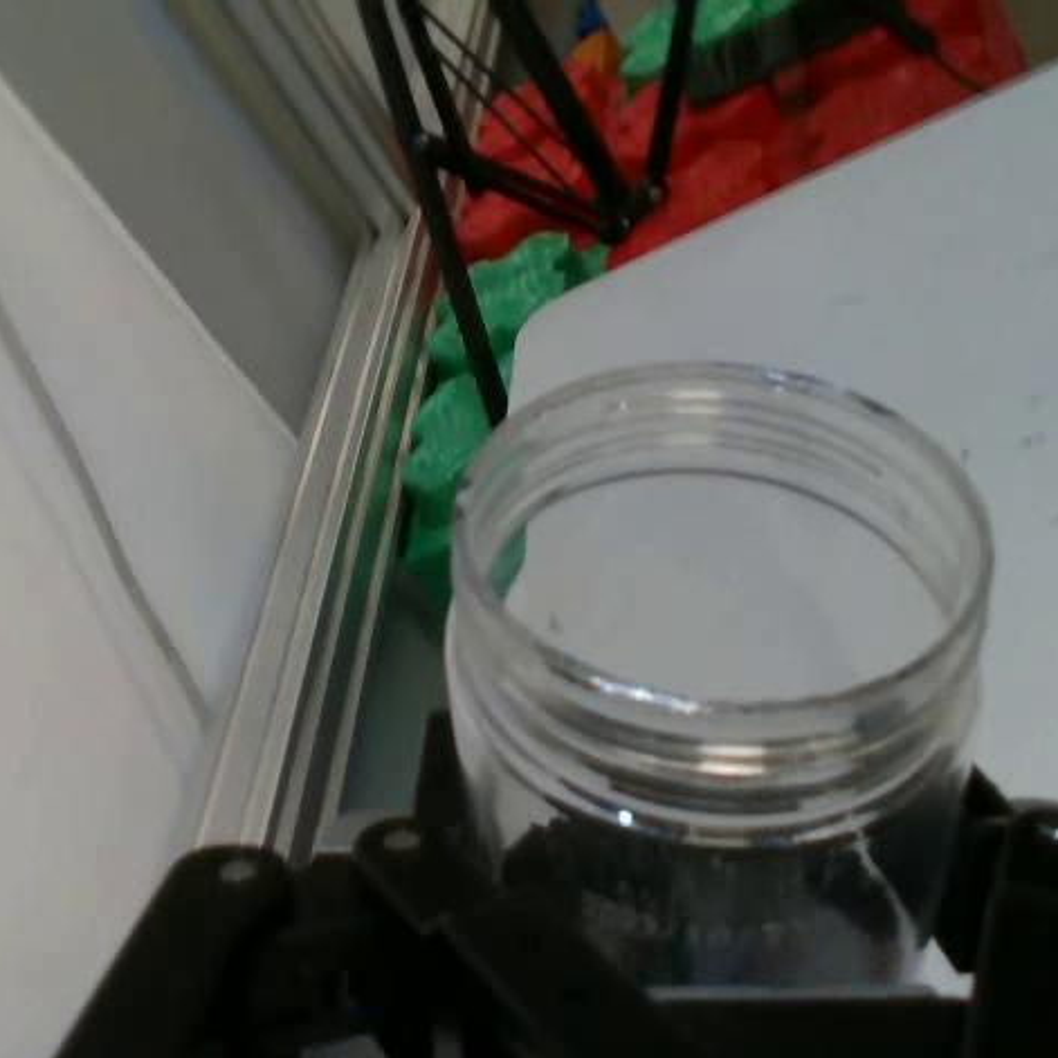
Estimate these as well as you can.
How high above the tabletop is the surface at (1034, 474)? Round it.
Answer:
0 inches
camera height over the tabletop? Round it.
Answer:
15 inches
